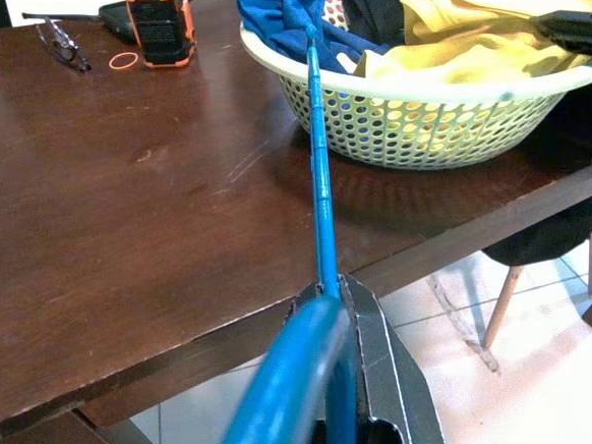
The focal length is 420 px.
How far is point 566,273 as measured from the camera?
3.211 ft

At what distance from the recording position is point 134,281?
24.6 centimetres

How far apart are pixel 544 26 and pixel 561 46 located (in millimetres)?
18

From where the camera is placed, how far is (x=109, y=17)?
55.1 centimetres

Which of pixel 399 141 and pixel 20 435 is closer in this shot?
pixel 20 435

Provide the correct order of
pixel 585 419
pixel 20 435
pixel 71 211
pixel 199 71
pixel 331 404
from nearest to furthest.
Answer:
1. pixel 331 404
2. pixel 20 435
3. pixel 71 211
4. pixel 199 71
5. pixel 585 419

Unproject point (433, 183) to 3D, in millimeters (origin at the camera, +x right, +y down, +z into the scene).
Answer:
(100, -28, 297)

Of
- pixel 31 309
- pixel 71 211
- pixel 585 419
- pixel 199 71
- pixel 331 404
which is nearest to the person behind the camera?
pixel 331 404

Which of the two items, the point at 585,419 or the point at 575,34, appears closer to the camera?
the point at 575,34

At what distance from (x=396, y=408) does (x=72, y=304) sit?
0.224 m

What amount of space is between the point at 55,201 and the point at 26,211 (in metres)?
0.020

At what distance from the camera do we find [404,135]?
0.264 meters

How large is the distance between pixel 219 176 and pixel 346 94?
116 mm

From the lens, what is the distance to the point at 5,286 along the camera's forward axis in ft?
0.814

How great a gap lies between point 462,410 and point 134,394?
2.466 feet

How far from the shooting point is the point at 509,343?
871mm

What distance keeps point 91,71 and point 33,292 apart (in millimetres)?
320

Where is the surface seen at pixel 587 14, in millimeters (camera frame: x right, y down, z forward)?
(185, -132, 261)

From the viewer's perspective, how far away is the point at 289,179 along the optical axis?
1.017 feet

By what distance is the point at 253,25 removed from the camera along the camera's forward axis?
0.301 metres

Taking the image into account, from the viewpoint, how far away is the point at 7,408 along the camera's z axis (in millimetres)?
195

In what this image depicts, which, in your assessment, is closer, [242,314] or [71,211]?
[242,314]

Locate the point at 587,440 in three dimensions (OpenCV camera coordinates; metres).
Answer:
(0.539, 0.404, 0.749)
